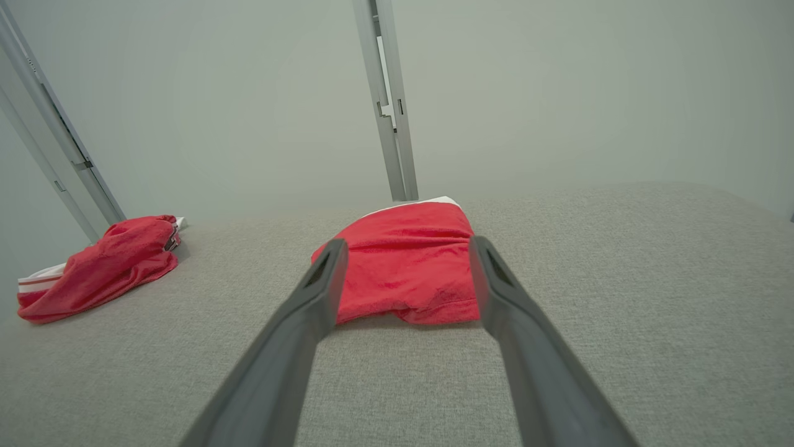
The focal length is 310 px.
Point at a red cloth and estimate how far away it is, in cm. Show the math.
Location: (120, 264)
Edges: (87, 247), (112, 299)
Apparent span = √((112 − 87)² + (299 − 247)²) = 58 px
Real span ≈ 7.3 cm
Depth = focal length × real span ÷ apparent span = 310 × 7.3 ÷ 58 = 39.0 cm
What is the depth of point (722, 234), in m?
0.32
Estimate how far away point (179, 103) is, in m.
0.83
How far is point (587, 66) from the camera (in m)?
0.63
